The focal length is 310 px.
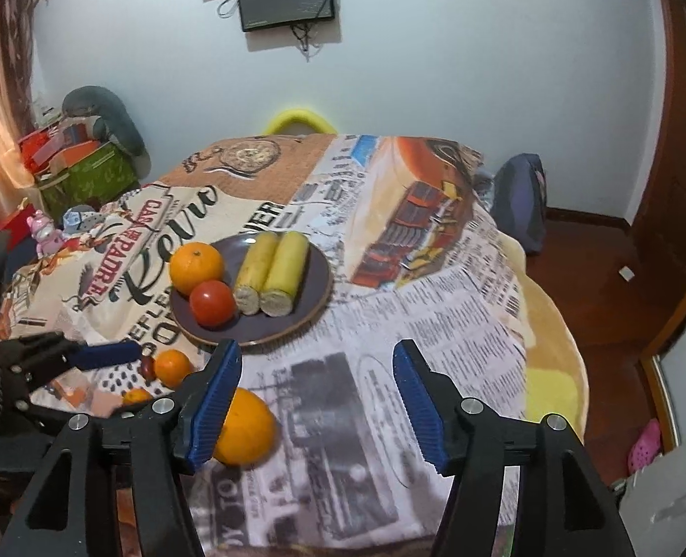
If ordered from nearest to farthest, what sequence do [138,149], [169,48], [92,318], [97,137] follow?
[92,318]
[169,48]
[97,137]
[138,149]

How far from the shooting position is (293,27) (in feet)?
3.13

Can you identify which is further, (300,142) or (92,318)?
(300,142)

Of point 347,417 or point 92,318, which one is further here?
point 92,318

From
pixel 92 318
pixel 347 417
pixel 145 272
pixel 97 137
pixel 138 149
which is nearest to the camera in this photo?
pixel 347 417

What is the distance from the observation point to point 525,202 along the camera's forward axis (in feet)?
3.81

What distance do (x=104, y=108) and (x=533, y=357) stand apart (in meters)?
1.85

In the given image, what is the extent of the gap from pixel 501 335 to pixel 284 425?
0.23 metres

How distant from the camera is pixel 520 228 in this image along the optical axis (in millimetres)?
1189

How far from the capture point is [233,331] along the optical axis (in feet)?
0.99

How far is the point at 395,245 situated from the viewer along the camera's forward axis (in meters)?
0.40

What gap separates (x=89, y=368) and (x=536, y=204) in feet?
4.93

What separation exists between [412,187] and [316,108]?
3.223 ft

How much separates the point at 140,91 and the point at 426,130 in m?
1.45

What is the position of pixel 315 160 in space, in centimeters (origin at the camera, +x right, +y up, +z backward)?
(-5.2, 24.0, -59.3)

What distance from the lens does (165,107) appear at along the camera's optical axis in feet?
3.89

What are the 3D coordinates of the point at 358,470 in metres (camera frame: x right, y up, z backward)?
(0.015, -0.148, -0.204)

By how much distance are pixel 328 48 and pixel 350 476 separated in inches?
54.65

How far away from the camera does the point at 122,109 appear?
109.5 centimetres

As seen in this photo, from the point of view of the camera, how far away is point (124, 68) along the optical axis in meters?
1.00

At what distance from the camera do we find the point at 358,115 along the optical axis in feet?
4.05

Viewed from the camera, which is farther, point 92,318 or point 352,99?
point 352,99

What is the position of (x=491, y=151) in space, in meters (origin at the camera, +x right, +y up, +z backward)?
(0.737, 0.606, -1.275)
